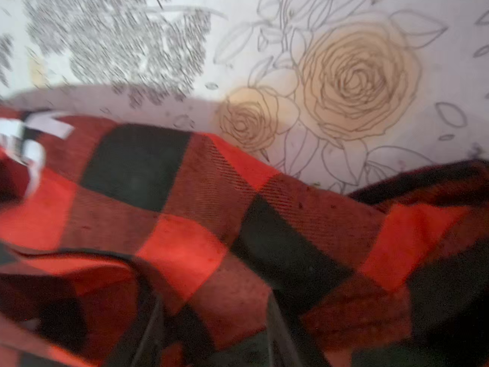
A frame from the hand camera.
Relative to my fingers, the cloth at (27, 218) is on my left.
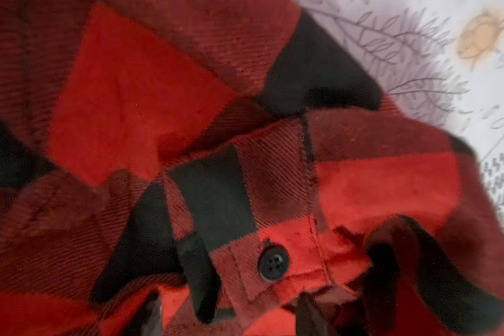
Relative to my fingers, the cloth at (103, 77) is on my left.
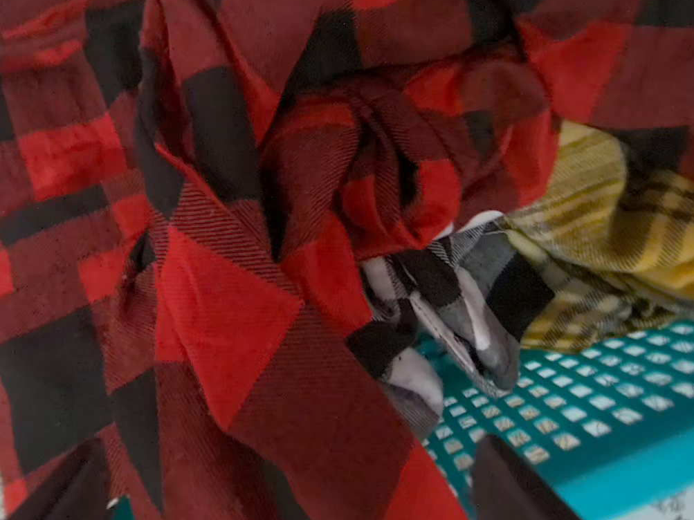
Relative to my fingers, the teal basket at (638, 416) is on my right.
